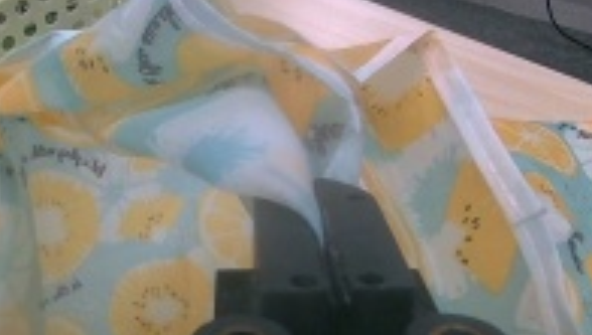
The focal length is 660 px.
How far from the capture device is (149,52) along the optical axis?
16.0 centimetres

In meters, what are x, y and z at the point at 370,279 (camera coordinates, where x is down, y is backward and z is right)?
(0.014, -0.084, 0.009)

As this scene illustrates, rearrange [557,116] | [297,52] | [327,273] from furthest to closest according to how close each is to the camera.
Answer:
[557,116], [297,52], [327,273]

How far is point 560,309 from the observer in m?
0.18

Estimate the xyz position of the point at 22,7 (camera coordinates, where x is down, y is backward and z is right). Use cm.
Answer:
(-8.7, -35.2, -15.0)

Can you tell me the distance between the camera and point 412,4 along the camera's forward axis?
161.5 cm

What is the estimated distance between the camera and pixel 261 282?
0.08m

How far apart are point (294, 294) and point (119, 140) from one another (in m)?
0.10

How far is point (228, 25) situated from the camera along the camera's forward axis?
0.514 ft

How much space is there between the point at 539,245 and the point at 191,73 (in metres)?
0.10

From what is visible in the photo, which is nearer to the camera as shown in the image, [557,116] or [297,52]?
[297,52]

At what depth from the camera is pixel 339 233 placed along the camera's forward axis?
95 mm

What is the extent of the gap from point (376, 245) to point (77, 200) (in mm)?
114

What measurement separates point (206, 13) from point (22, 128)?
2.45 inches

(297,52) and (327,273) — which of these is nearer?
(327,273)

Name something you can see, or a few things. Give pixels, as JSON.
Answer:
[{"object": "bag", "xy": [110, 227]}]

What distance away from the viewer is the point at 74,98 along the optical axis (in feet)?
0.55

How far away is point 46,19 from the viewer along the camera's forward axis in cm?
36.8
